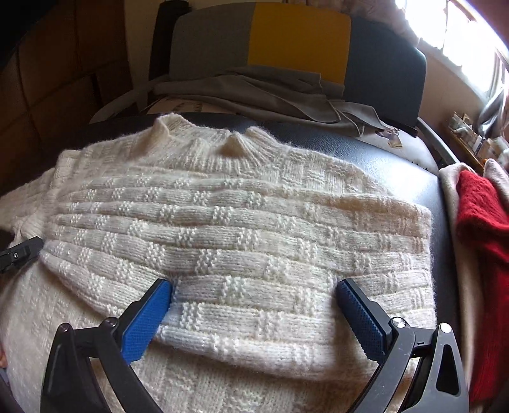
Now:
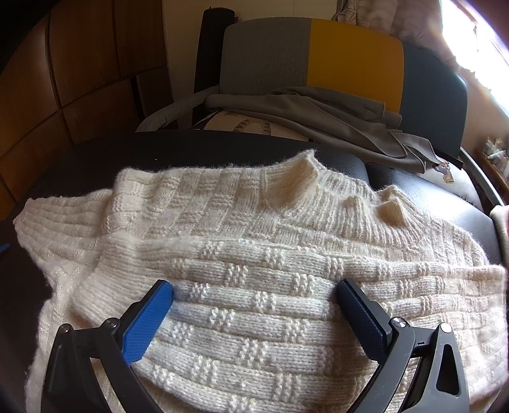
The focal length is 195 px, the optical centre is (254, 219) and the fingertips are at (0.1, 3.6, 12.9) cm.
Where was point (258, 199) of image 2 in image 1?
[128, 154]
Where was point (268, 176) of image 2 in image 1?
[138, 137]
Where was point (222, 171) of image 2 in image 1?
[116, 140]
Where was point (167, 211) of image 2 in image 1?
[81, 172]
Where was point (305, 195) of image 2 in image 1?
[156, 145]
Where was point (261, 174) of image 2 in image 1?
[135, 137]
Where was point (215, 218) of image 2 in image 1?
[102, 170]
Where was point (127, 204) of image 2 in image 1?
[62, 172]
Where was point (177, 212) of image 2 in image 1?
[86, 171]
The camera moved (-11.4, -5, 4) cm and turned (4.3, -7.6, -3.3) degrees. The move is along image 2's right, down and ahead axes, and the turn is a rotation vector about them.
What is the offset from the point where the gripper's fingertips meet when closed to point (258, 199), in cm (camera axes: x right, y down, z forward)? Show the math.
Same point in image 1: (128, 154)
Lens distortion: too large to triangulate
Depth by eye ≈ 15.3 cm
Right of the camera = (x − centre x) × depth / focal length = (258 − 254) × 15.3 / 195 = 0.3 cm
Down from the camera = (y − centre y) × depth / focal length = (199 − 219) × 15.3 / 195 = -1.6 cm
Offset = (right, down, depth) − fingertips = (0.3, -1.6, 15.3) − (0.1, 3.6, 12.9) = (0.2, -5.2, 2.4) cm
Between the fingers? no
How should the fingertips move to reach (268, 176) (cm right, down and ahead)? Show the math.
Same point in image 1: (138, 137)
Lens distortion: too large to triangulate
Depth by eye ≈ 16.2 cm
Right of the camera = (x − centre x) × depth / focal length = (268 − 254) × 16.2 / 195 = 1.2 cm
Down from the camera = (y − centre y) × depth / focal length = (176 − 219) × 16.2 / 195 = -3.6 cm
Offset = (right, down, depth) − fingertips = (1.2, -3.6, 16.2) − (0.1, 3.6, 12.9) = (1.1, -7.2, 3.3) cm
Between the fingers? no
